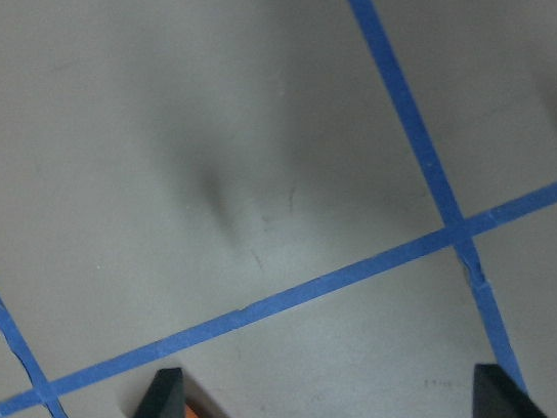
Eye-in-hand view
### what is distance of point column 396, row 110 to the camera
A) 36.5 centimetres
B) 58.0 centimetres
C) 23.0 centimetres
C)

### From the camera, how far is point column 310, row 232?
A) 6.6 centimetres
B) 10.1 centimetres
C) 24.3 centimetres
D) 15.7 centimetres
C)

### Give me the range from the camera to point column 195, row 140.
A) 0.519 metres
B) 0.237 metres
B)

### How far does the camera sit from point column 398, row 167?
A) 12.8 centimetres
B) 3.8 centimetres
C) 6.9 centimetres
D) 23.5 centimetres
D)

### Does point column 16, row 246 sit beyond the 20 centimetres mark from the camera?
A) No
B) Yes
B)

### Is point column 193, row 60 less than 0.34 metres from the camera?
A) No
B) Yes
B)

